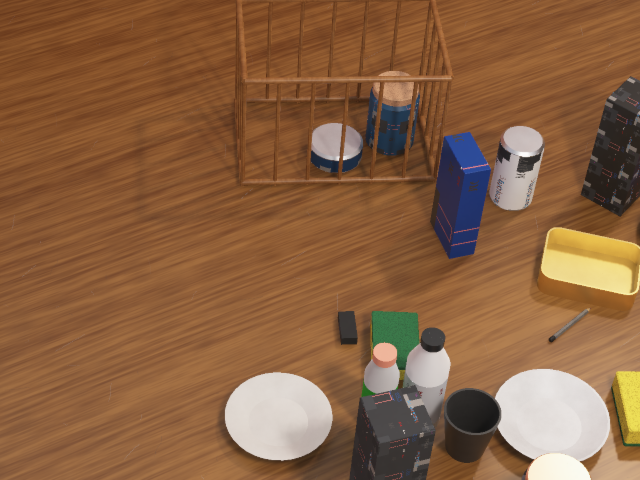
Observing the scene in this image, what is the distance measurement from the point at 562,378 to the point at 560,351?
6.7 centimetres

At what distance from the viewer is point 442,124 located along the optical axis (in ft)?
6.801

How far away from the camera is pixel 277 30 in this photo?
7.860 feet

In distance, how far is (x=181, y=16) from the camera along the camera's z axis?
7.897 ft

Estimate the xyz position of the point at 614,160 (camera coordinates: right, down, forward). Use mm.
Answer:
(438, -118, 2073)

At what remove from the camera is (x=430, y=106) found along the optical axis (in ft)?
7.125

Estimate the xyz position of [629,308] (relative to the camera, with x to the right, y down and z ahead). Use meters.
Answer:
(0.444, 0.098, 2.000)

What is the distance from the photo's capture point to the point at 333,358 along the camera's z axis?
1911 millimetres

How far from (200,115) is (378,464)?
0.813 m

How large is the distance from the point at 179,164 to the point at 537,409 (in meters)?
0.678

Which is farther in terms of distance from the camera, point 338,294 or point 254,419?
point 338,294

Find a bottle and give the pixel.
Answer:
(429, 371)

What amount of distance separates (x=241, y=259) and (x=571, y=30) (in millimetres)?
798

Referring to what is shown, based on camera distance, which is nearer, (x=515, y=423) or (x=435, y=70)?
(x=515, y=423)

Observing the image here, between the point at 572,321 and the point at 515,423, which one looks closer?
the point at 515,423

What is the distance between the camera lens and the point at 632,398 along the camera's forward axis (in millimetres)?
1846

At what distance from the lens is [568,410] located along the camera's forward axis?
1.867 metres

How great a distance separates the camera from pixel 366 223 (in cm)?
209.1

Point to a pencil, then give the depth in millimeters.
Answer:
(568, 325), 1966 millimeters
